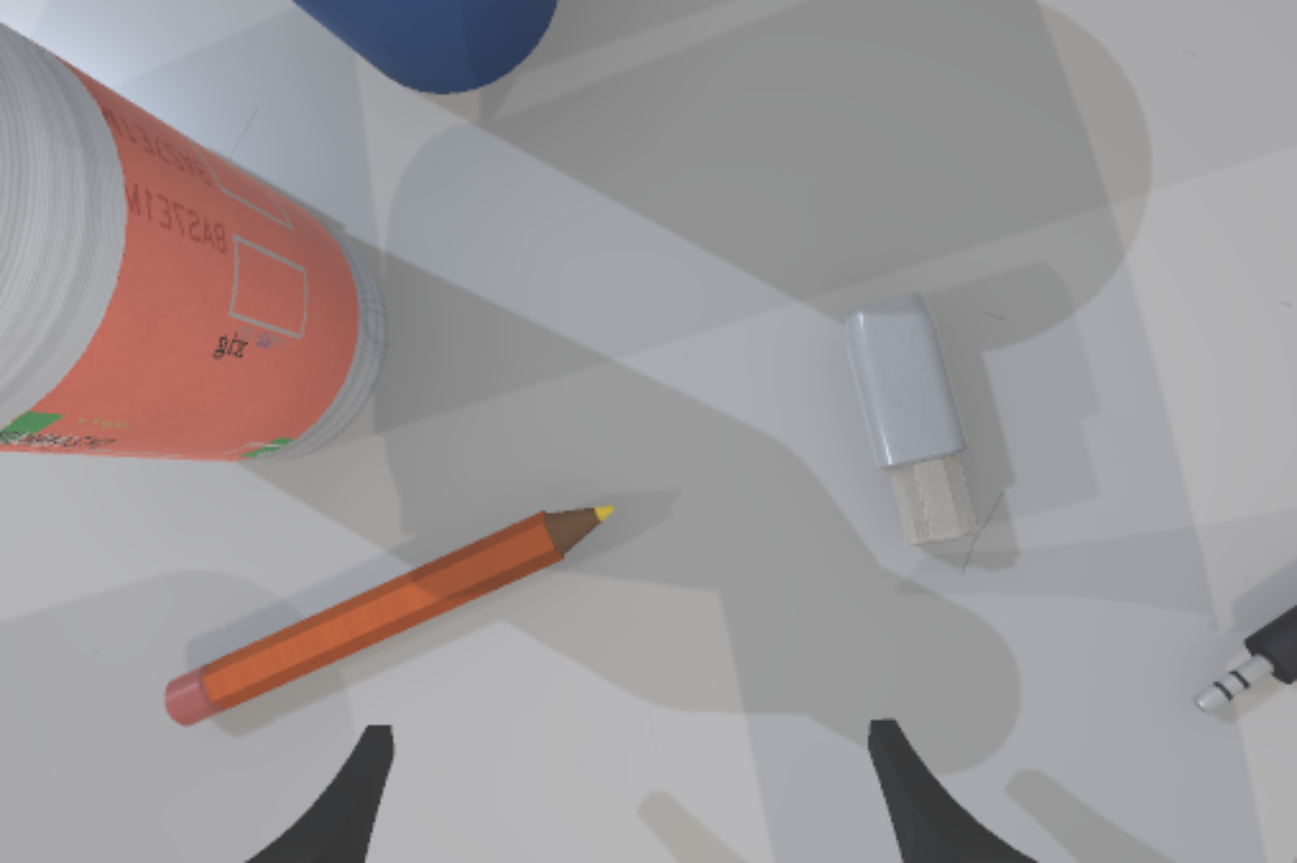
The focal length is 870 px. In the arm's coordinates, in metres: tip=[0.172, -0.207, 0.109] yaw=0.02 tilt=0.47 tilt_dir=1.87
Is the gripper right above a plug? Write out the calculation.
Plug: at (1280, 649)
Spot straight below the gripper: (653, 687)
Error right in the picture ≈ 0.109 m
Error up in the picture ≈ 0.010 m
Picture right, in the arm's axes = (cos(yaw), sin(yaw)) = (cos(0.02), sin(0.02)) = (1.000, 0.020)
Picture up, in the arm's axes = (-sin(yaw), cos(yaw)) = (-0.020, 1.000)
Move = error right × picture right + error up × picture up = 0.109 × (1.000, 0.020) + 0.010 × (-0.020, 1.000) = (0.109, 0.012) m
New position = tip + move = (0.172, -0.207) + (0.109, 0.012) = (0.281, -0.195) m
Length of the move = √(0.109² + 0.012²) = 0.110 m
Lined up (within 0.02 m)? 0.110 ≥ 0.02, so no
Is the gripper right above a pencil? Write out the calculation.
Pencil: at (379, 614)
Spot straight below the gripper: (653, 687)
Error right in the picture ≈ -0.054 m
Error up in the picture ≈ 0.015 m
Picture right, in the arm's axes = (cos(yaw), sin(yaw)) = (cos(0.02), sin(0.02)) = (1.000, 0.020)
Picture up, in the arm's axes = (-sin(yaw), cos(yaw)) = (-0.020, 1.000)
Move = error right × picture right + error up × picture up = -0.054 × (1.000, 0.020) + 0.015 × (-0.020, 1.000) = (-0.054, 0.014) m
New position = tip + move = (0.172, -0.207) + (-0.054, 0.014) = (0.118, -0.193) m
Length of the move = √((-0.054)² + 0.014²) = 0.056 m
Lined up (within 0.02 m)? 0.056 ≥ 0.02, so no
